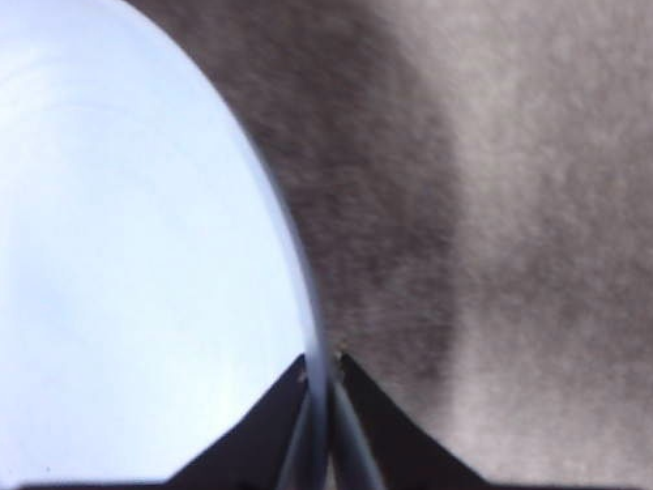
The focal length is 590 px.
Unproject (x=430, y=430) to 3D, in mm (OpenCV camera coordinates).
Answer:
(28, 50, 158)

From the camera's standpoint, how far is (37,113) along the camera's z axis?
0.174m

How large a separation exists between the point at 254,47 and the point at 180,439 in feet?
0.392

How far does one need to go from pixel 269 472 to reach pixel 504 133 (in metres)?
0.099

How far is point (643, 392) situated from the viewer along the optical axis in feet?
0.427

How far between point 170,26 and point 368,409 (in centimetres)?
15.6

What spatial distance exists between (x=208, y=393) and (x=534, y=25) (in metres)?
0.126

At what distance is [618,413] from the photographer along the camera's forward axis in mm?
133

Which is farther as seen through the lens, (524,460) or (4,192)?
(4,192)

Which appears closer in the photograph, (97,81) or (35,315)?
(97,81)

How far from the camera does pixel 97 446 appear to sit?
0.186 meters

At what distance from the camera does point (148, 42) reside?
151mm

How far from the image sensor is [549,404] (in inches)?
5.54

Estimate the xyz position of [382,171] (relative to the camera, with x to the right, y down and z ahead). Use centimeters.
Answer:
(1.5, -2.0, 16.1)

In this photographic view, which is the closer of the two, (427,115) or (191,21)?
(427,115)

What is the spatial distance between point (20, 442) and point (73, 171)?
0.097 m

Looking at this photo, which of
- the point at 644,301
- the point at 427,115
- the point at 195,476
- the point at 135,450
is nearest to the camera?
the point at 195,476

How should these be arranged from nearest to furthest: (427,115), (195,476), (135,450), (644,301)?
(195,476), (644,301), (427,115), (135,450)

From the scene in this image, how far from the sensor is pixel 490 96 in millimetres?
145

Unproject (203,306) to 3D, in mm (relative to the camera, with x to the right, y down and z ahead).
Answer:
(-34, 17, 162)

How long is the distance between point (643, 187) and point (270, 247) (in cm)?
8.6

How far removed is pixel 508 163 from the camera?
5.63 inches

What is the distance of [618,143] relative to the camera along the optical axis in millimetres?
130
